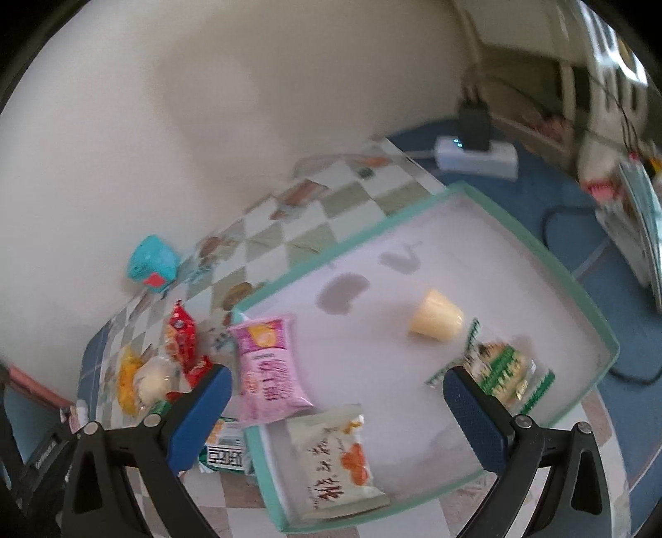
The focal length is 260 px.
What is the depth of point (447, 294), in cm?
21.1
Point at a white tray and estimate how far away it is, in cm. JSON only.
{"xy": [538, 248], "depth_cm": 17.0}
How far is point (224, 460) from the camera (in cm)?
17.6
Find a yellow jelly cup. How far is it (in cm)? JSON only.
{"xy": [435, 318], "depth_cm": 17.3}
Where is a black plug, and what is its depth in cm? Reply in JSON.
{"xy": [474, 126], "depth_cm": 22.6}
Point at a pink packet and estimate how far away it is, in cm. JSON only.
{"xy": [269, 368], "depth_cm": 19.8}
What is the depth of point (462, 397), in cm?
8.2
